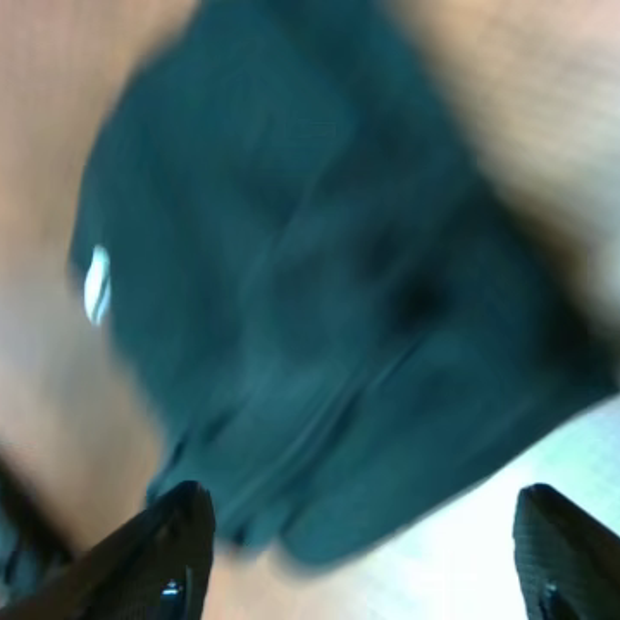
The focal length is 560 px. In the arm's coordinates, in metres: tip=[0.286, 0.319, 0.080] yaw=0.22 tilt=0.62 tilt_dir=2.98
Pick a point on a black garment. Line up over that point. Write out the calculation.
Black garment: pixel (350, 333)
Spot straight below the gripper: (510, 389)
Gap right in the image ≈ -0.053 m
Gap up in the image ≈ 0.008 m
Image right, in the arm's axes = (cos(yaw), sin(yaw)) = (cos(0.22), sin(0.22)) = (0.976, 0.218)
Image up, in the arm's axes = (-sin(yaw), cos(yaw)) = (-0.218, 0.976)
Move = gap right × image right + gap up × image up = -0.053 × (0.976, 0.218) + 0.008 × (-0.218, 0.976) = (-0.053, -0.004) m
Goal = tip + move = (0.286, 0.319) + (-0.053, -0.004) = (0.233, 0.315) m
Length of the move = √((-0.053)² + (-0.004)²) = 0.053 m
Lined up already (within 0.02 m)? 0.053 ≥ 0.02, so no
